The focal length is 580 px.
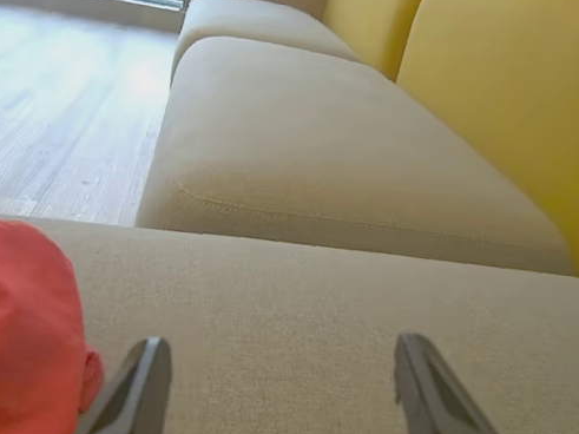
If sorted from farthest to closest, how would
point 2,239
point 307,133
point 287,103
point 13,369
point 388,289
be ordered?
point 287,103 > point 307,133 > point 388,289 > point 2,239 > point 13,369

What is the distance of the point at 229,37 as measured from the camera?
65.56 inches

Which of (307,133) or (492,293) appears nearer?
(492,293)

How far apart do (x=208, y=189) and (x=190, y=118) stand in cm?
22.0

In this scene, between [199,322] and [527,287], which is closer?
[199,322]

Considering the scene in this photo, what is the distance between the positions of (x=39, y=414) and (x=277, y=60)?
122.7 centimetres

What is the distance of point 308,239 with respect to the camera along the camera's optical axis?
721mm

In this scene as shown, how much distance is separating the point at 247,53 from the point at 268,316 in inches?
42.92

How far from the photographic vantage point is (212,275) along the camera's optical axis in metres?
0.424

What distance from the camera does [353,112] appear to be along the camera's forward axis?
1068 millimetres

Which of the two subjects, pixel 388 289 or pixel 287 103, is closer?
pixel 388 289

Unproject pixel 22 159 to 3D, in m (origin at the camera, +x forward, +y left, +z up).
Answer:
(1.466, 0.680, 0.146)

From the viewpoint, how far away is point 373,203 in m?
0.752

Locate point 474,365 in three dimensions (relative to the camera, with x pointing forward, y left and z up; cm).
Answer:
(38.0, -12.2, -9.8)

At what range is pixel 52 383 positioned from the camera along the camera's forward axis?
23.5 cm

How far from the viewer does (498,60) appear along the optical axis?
1081mm

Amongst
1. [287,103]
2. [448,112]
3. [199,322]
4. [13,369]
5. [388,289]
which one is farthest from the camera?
[448,112]

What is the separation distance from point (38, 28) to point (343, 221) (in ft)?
8.438

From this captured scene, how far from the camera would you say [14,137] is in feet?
5.195

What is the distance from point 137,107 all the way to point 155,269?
1.715 metres

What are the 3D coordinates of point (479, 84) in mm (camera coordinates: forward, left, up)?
(1130, -360, 252)

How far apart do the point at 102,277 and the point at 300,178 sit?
0.385 m

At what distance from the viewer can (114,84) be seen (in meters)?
2.211
